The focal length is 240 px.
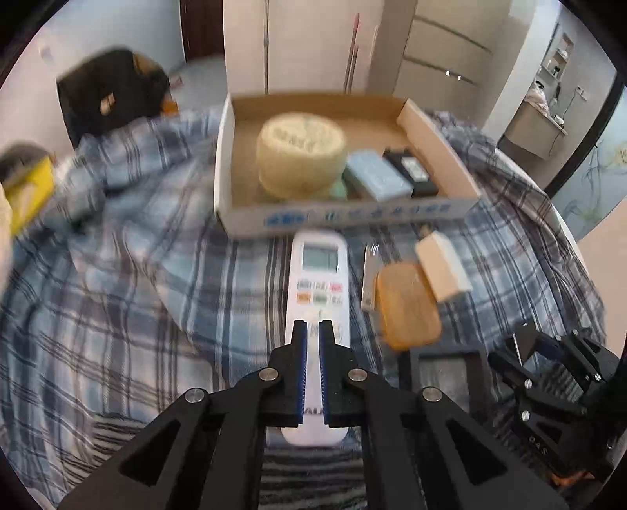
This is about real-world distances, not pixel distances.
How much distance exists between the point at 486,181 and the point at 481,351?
0.254 m

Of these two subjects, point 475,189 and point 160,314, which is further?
point 475,189

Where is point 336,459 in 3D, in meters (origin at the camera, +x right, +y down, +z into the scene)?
(0.014, 0.115, 0.108)

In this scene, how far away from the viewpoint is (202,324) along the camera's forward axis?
0.141 meters

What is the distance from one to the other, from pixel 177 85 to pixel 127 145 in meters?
3.007

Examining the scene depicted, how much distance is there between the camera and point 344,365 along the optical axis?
0.086 metres

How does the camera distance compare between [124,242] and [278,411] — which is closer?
[278,411]

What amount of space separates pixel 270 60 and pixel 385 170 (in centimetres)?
149.0

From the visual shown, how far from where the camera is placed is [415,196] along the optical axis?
212 millimetres

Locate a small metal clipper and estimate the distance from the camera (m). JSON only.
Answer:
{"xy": [368, 279], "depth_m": 0.176}

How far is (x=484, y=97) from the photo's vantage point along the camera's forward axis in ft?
3.290

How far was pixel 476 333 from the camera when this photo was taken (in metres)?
0.165

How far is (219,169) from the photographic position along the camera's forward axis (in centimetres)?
16.3

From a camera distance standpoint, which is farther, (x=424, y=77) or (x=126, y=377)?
(x=424, y=77)

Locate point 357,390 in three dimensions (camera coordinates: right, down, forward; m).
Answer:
(0.015, 0.042, 0.072)

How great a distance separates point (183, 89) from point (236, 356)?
3025 mm

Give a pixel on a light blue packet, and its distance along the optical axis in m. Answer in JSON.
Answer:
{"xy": [376, 175], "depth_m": 0.206}

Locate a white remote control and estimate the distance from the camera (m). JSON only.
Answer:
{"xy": [318, 298], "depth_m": 0.157}

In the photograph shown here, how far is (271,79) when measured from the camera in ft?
3.943

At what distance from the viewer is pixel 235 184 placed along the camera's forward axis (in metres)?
0.208
